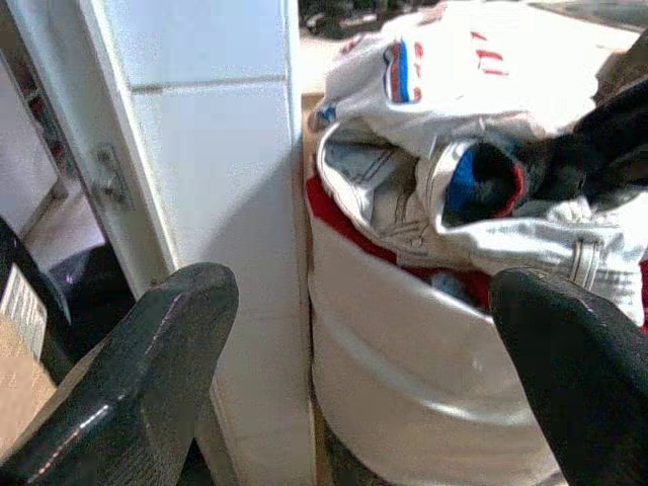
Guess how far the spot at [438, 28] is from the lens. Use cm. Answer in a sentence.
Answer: The camera sees the spot at [438, 28] at a depth of 32.6cm.
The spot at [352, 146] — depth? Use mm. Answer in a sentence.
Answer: Along the camera's viewing axis, the spot at [352, 146] is 345mm out.
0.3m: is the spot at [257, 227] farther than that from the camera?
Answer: Yep
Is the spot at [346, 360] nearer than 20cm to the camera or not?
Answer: Nope
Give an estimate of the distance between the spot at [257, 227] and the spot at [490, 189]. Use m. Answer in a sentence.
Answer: The direct distance between the spot at [257, 227] and the spot at [490, 189] works out to 0.228m.
